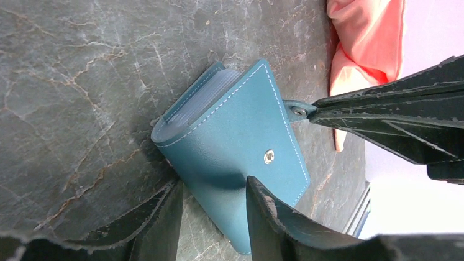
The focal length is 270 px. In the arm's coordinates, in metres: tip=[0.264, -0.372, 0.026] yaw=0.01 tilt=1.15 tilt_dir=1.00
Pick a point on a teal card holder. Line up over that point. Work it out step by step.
Teal card holder: pixel (223, 138)
Where the gripper would land: (212, 183)
Error right in the picture ≈ -0.008 m (measured parallel to the ground, though from here the point appears right of the landing spot)
Error up in the picture ≈ 0.025 m
Picture right, in the arm's axes = (cos(yaw), sin(yaw)) = (cos(0.01), sin(0.01)) = (1.000, 0.010)
Picture up, in the arm's axes = (-sin(yaw), cos(yaw)) = (-0.010, 1.000)
Move = error right × picture right + error up × picture up = -0.008 × (1.000, 0.010) + 0.025 × (-0.010, 1.000) = (-0.008, 0.025) m
Goal = tip + move = (0.264, -0.372) + (-0.008, 0.025) = (0.256, -0.347) m
Distance to move = √((-0.008)² + 0.025²) = 0.026 m
Lined up to begin with (within 0.02 m)? 0.026 ≥ 0.02, so no
